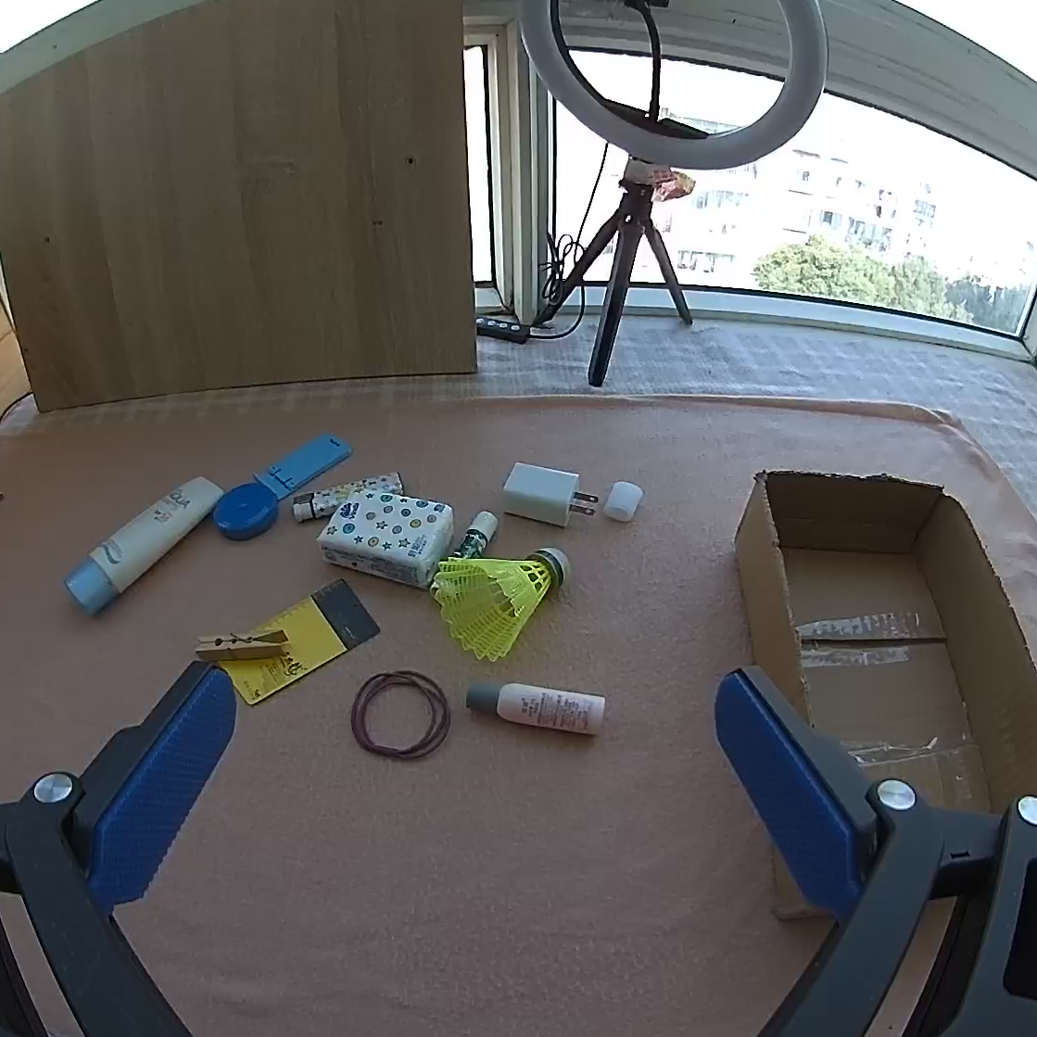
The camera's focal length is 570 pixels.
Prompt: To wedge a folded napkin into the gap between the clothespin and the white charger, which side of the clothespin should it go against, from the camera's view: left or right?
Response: right

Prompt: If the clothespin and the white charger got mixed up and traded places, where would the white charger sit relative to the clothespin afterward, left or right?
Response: left

